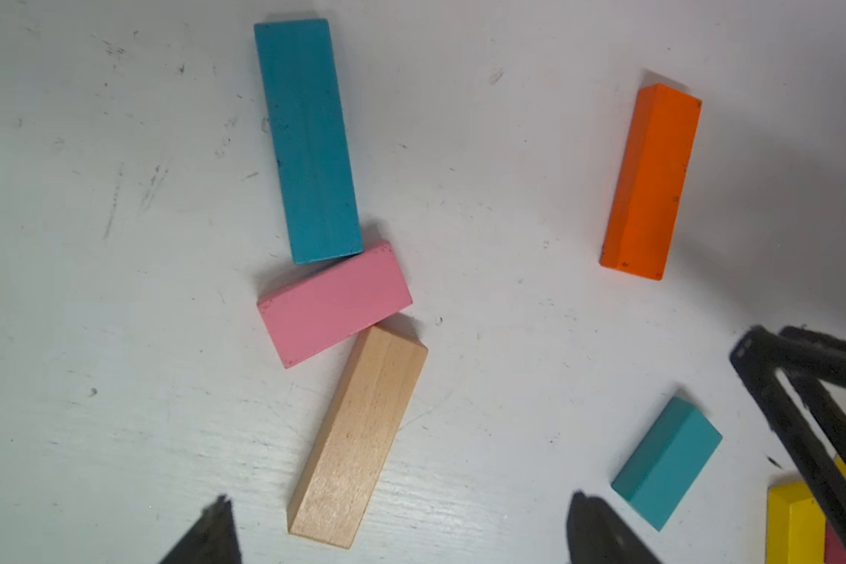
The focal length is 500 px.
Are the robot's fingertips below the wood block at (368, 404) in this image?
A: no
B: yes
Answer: B
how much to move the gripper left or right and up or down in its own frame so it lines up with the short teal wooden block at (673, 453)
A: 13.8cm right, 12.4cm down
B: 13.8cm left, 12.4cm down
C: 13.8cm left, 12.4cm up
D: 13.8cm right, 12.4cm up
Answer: A
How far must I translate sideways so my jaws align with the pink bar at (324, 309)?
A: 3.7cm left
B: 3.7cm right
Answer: A
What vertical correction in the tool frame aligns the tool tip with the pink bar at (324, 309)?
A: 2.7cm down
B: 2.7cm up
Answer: A
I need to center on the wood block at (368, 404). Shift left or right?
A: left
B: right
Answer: A
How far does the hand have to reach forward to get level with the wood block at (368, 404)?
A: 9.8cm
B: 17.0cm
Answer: A
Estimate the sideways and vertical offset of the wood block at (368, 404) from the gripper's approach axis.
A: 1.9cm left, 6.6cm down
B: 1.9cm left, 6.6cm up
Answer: A
